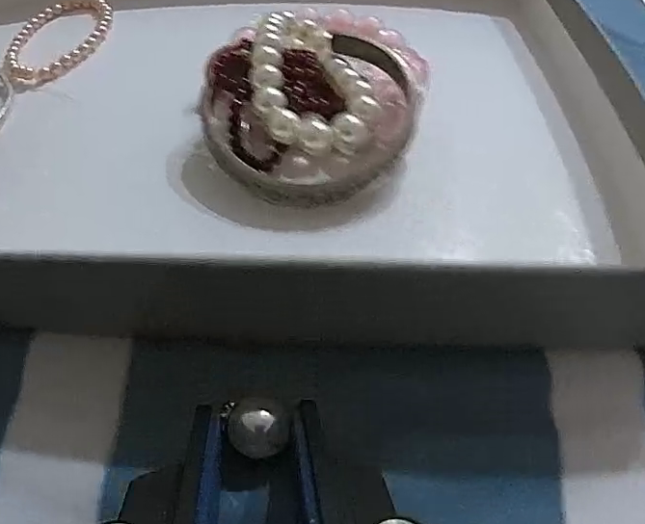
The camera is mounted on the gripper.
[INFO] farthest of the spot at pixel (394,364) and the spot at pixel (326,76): The spot at pixel (326,76)
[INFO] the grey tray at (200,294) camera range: 12 cm
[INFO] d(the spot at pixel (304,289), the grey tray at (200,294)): 2 cm
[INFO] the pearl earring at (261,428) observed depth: 12 cm
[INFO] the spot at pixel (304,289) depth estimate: 12 cm
